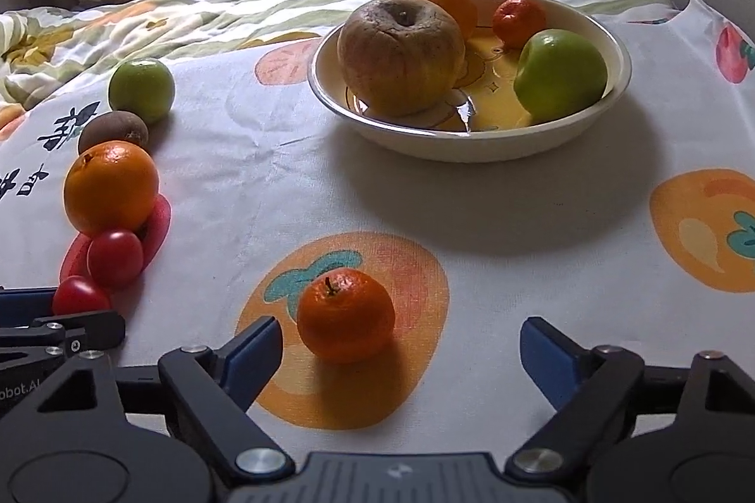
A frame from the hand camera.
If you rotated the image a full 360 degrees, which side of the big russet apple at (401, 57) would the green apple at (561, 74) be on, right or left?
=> right
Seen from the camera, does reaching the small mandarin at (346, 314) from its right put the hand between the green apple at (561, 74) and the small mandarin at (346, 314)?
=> yes
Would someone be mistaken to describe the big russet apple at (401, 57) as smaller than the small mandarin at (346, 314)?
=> yes
